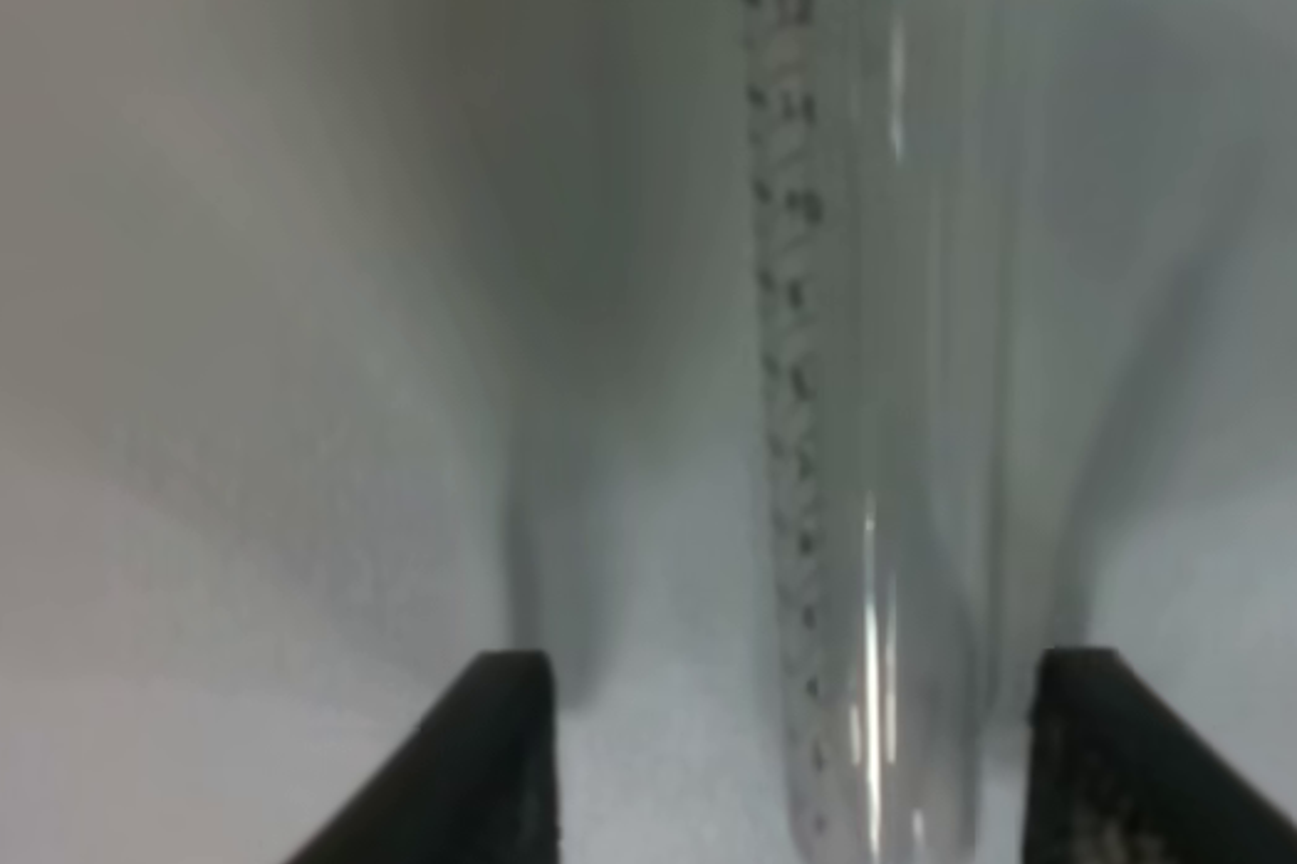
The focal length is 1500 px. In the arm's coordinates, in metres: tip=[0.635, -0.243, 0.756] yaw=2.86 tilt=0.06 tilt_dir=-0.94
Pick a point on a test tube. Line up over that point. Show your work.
Test tube: at (867, 394)
Spot straight below the gripper: (774, 688)
Gap right in the image ≈ 0.007 m
Gap up in the image ≈ 0.028 m
Image right, in the arm's axes = (cos(yaw), sin(yaw)) = (cos(2.86), sin(2.86)) = (-0.961, 0.278)
Image up, in the arm's axes = (-sin(yaw), cos(yaw)) = (-0.278, -0.961)
Move = gap right · image right + gap up · image up = 0.007 · (-0.961, 0.278) + 0.028 · (-0.278, -0.961) = (-0.015, -0.025) m
Target = tip + move = (0.635, -0.243) + (-0.015, -0.025) = (0.620, -0.268) m
Distance to move = √((-0.015)² + (-0.025)²) = 0.029 m
Lined up before the move (within 0.02 m)? 0.029 ≥ 0.02, so no
